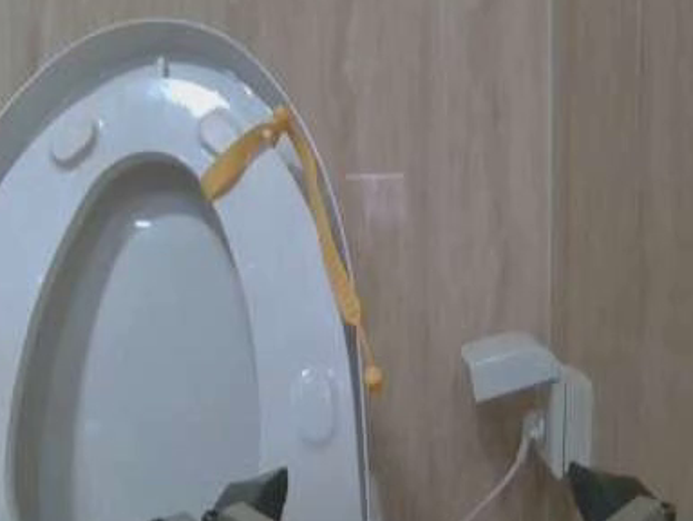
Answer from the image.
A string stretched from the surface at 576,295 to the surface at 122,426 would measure 48 cm.
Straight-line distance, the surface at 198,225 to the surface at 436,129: 36 cm.
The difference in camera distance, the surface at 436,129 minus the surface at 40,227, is 28 cm.
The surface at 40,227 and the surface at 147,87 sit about 11 cm from each other.
